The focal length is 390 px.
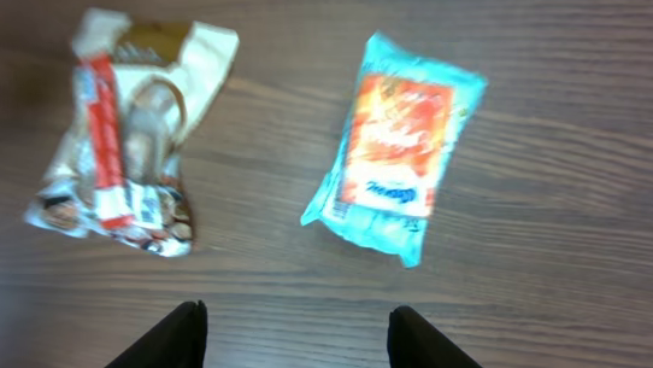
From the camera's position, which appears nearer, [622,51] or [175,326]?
[175,326]

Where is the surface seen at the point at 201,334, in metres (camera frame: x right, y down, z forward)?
(-0.031, 0.037, 0.094)

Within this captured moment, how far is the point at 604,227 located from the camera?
1.111ft

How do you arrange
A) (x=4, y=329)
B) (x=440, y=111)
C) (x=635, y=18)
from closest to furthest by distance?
1. (x=440, y=111)
2. (x=635, y=18)
3. (x=4, y=329)

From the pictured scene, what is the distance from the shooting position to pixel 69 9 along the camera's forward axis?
37.7 centimetres

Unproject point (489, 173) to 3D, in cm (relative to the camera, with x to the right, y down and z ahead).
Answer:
(14.0, -0.9, 34.6)

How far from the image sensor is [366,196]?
8.93 inches

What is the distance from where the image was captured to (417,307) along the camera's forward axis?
0.350 metres

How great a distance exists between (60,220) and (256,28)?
25.4 cm

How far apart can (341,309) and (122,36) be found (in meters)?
0.325

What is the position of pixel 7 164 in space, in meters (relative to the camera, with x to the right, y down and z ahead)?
(-0.332, -0.020, 0.382)

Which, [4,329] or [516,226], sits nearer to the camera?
[516,226]

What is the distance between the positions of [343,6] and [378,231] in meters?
0.223

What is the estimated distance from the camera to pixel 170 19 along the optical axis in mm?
369

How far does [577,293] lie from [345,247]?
197 mm

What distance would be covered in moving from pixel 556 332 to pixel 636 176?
145mm

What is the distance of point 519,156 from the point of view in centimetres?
34.4

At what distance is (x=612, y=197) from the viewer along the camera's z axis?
0.338m

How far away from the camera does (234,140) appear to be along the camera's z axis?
363mm

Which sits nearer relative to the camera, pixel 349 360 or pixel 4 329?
pixel 349 360

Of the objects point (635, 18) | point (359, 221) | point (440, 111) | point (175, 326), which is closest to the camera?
point (175, 326)

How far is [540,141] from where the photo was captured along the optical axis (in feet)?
1.125

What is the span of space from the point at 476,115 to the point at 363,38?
0.397 feet
